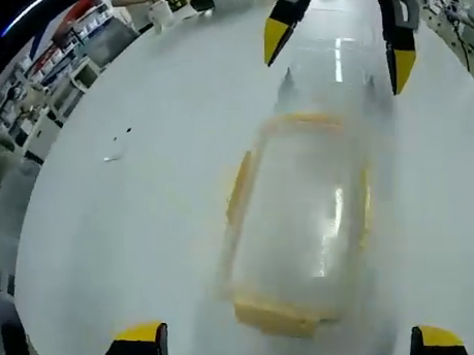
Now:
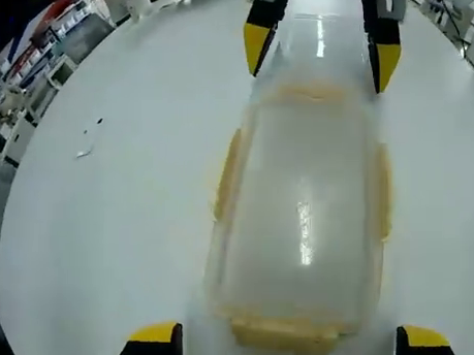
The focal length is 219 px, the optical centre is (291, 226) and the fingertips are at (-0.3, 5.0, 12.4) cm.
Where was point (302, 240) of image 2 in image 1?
[297, 244]
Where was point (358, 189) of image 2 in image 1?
[350, 201]
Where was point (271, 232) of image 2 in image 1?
[272, 236]
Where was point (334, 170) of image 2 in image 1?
[329, 185]
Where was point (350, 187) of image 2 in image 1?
[343, 200]
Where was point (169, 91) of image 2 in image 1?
[192, 103]
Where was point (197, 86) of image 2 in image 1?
[218, 100]
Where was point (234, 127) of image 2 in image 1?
[247, 146]
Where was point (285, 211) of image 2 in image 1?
[286, 220]
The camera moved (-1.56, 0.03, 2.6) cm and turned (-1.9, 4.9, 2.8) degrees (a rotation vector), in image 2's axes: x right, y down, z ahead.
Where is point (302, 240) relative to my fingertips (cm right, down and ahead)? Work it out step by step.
Match in image 1: (297, 244)
Lens distortion: small
With the camera's turn undone = (297, 244) rotated by (1.9, -4.9, -2.8) degrees = (279, 237)
Parallax in x = 279 − 302 = -23 px
Pixels from centre = 279 − 291 = -12 px
Depth = (focal length × move right − pixels from centre × move ahead) / parallax = (219 × (-1.56) − (-12) × 2.6) / (-23) = (-341.64 − (-31.2)) / (-23) = -310.44 / (-23) = 13.5 cm
Right of the camera = (x − centre x) × depth / focal length = (302 − 291) × 13.5 / 219 = 0.7 cm
Down from the camera = (y − centre y) × depth / focal length = (240 − 226) × 13.5 / 219 = 0.9 cm
From the fingertips = (right, down, depth) − fingertips = (0.7, 0.9, 13.5) − (-0.3, 5.0, 12.4) = (1.0, -4.1, 1.1) cm
Would the fingertips close on that exact spot? no
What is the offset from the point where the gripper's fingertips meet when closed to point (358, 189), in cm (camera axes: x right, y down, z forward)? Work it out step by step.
Match in image 1: (350, 201)
Lens distortion: small
With the camera's turn undone = (350, 201) rotated by (1.9, -4.9, -2.8) degrees = (329, 192)
Parallax in x = 329 − 358 = -29 px
Pixels from centre = 329 − 291 = 38 px
Depth = (focal length × move right − pixels from centre × move ahead) / parallax = (219 × (-1.56) − 38 × 2.6) / (-29) = (-341.64 − 98.8) / (-29) = -440.44 / (-29) = 15.2 cm
Right of the camera ≈ 4.9 cm
Down from the camera ≈ -2.7 cm
From the fingertips = (right, down, depth) − fingertips = (4.9, -2.7, 15.2) − (-0.3, 5.0, 12.4) = (5.2, -7.7, 2.8) cm
Would the fingertips close on that exact spot? no
